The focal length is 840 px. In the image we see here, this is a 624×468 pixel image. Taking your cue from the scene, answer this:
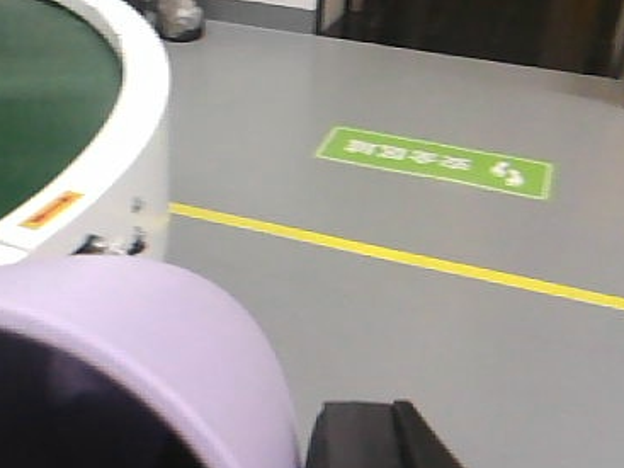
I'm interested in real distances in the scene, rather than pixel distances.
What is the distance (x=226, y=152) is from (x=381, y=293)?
87.1 centimetres

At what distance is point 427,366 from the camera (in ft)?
6.20

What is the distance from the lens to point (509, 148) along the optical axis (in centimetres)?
290.3

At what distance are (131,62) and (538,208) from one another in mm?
1664

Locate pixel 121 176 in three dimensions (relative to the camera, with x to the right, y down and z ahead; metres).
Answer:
(-0.207, -0.063, 0.905)

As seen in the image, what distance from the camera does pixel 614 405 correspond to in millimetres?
1812

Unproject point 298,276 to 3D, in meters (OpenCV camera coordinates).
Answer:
(-0.036, 0.110, 2.163)

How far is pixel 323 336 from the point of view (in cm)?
196.2

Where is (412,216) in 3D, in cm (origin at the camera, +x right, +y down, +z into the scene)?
(29.3, -5.0, 246.2)

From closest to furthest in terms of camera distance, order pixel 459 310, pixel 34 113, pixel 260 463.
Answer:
pixel 260 463, pixel 34 113, pixel 459 310

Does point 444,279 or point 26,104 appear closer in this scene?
point 26,104

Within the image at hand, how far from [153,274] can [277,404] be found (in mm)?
27

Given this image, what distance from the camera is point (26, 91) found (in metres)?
1.17

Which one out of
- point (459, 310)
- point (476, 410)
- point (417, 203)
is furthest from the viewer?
point (417, 203)

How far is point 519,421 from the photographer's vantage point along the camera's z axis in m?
1.76

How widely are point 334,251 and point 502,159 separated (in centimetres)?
85.5

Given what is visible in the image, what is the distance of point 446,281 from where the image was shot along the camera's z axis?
85.96 inches

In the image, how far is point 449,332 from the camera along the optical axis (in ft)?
6.56

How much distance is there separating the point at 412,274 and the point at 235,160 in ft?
2.59

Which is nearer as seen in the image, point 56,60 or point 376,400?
point 56,60

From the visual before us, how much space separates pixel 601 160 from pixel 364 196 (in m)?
0.88

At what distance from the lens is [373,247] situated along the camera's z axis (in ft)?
7.56

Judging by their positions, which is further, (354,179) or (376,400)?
(354,179)
